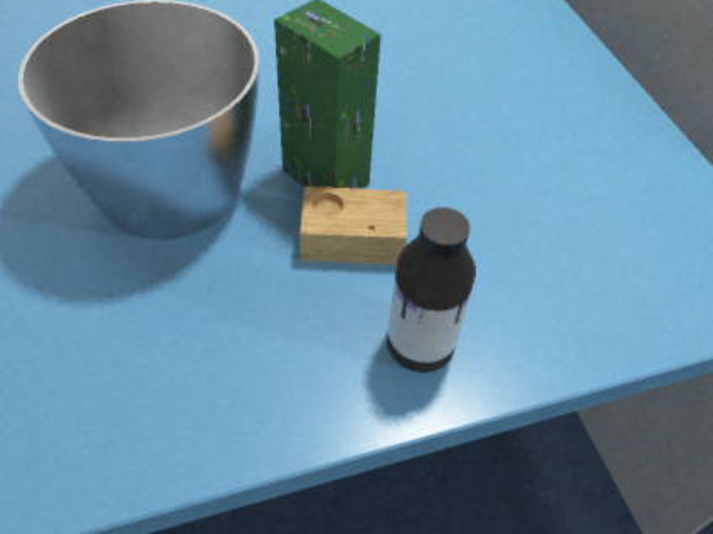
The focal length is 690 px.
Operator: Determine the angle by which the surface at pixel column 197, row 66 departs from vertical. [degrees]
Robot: ~10 degrees
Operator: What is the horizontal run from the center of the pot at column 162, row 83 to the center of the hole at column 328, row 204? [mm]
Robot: ~147 mm
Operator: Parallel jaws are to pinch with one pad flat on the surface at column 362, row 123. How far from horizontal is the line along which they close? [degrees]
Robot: ~0 degrees
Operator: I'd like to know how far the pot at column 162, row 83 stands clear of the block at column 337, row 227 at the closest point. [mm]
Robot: ~52 mm
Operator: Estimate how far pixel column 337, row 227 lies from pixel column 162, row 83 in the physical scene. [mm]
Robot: ~214 mm
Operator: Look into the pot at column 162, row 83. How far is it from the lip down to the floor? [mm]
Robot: ~125 mm
